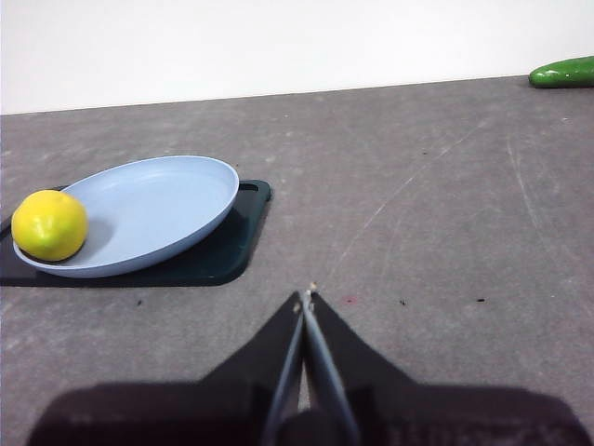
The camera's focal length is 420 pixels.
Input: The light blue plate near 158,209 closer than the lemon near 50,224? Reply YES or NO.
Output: NO
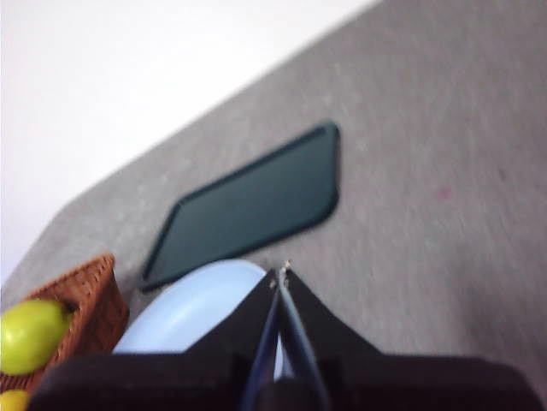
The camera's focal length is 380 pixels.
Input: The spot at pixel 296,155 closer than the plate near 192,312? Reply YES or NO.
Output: NO
